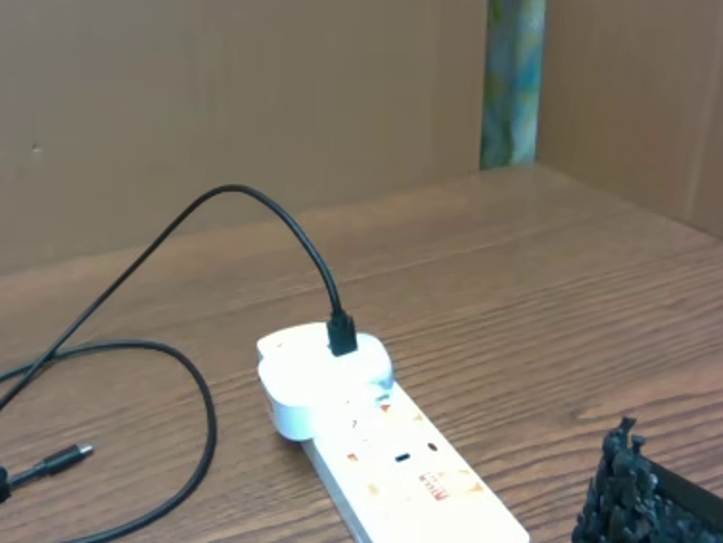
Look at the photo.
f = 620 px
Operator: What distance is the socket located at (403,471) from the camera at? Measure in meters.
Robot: Roughly 0.306 m.
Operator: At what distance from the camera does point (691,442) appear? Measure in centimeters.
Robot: It's roughly 35.5 cm from the lens.
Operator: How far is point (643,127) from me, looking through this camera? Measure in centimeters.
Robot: That's 61.2 cm.
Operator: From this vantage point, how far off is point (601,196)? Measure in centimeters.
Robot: Its depth is about 65.9 cm.
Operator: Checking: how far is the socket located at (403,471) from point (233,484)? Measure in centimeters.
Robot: ~9.5 cm
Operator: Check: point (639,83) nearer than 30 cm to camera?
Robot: No
